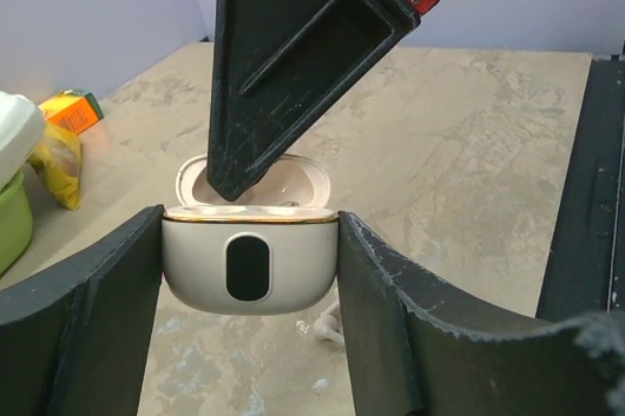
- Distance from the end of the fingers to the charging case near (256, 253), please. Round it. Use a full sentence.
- The charging case is located 2 cm from the end effector's fingertips.
